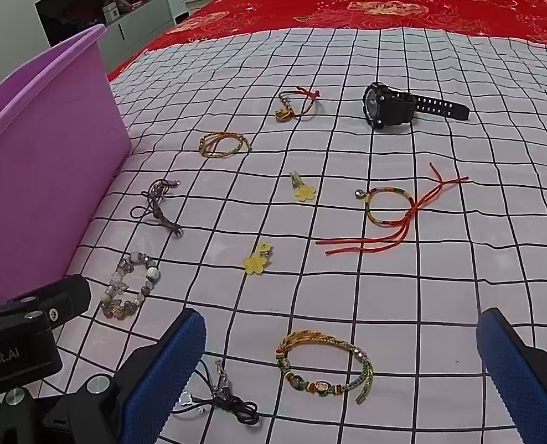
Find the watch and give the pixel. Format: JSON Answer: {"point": [395, 108]}
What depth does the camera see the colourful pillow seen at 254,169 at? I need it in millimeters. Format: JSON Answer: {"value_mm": null}
